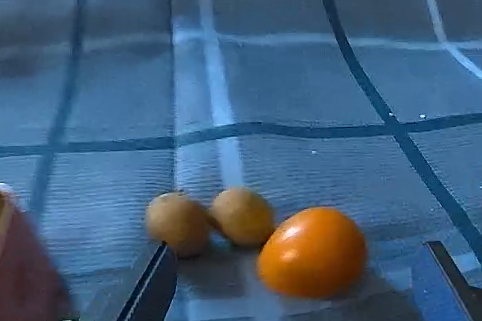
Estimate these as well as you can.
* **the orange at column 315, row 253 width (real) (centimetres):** 3.9
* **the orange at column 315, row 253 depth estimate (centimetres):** 14.2
